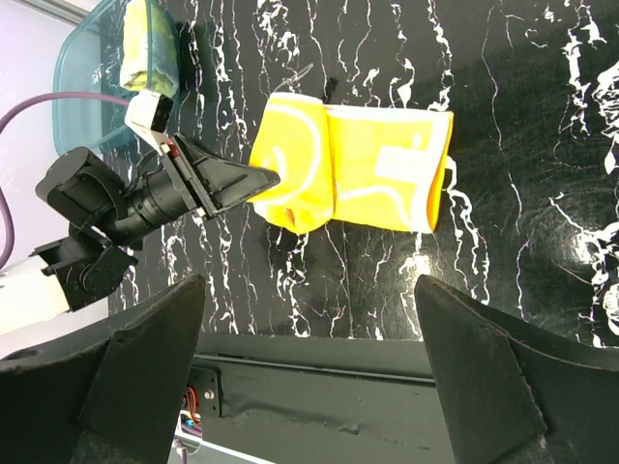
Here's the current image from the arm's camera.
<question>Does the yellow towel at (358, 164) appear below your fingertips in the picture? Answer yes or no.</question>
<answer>No.</answer>
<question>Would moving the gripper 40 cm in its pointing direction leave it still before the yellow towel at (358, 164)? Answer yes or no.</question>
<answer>No</answer>
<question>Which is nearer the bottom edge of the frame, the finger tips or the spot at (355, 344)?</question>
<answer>The spot at (355, 344) is nearer the bottom of the frame than the finger tips.</answer>
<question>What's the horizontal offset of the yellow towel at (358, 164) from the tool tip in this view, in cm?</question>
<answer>Close to 5.1 cm right.</answer>
